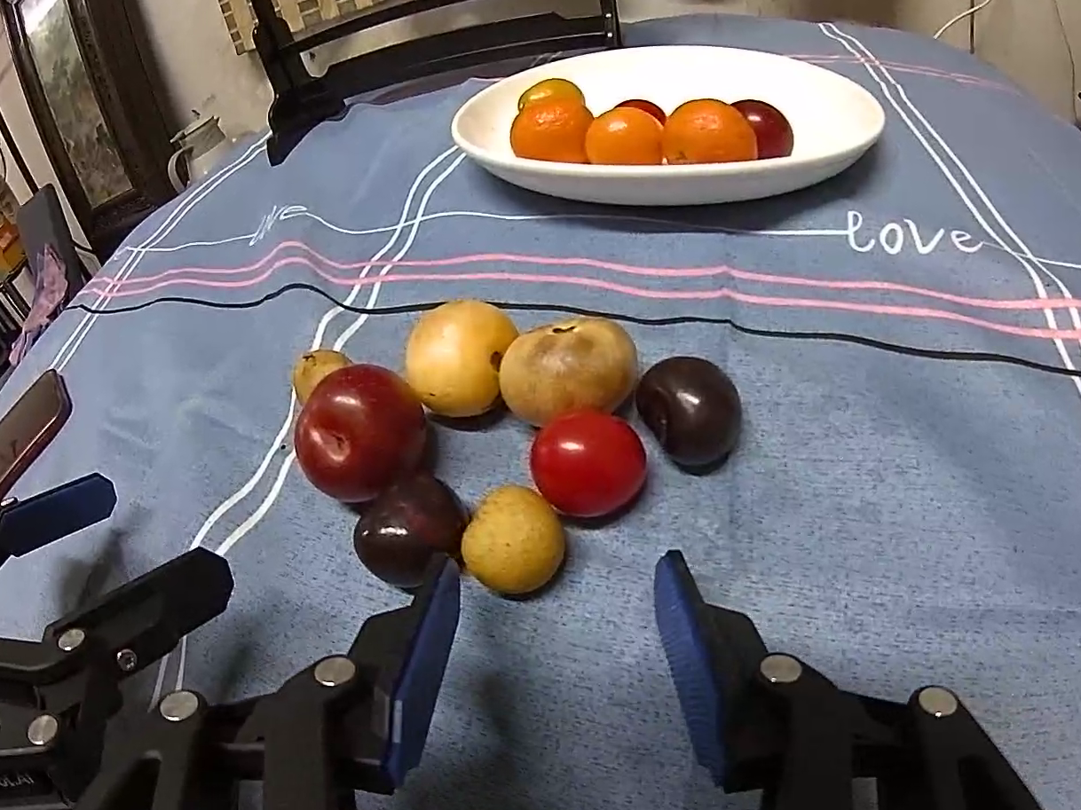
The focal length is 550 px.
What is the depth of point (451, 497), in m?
0.140
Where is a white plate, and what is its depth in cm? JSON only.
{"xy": [834, 119], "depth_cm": 25.6}
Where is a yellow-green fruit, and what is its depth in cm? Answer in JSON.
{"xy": [514, 539], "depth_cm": 12.5}
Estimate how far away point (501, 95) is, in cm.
32.0
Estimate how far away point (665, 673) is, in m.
0.116
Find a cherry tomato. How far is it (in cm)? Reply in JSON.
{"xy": [588, 455], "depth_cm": 13.3}
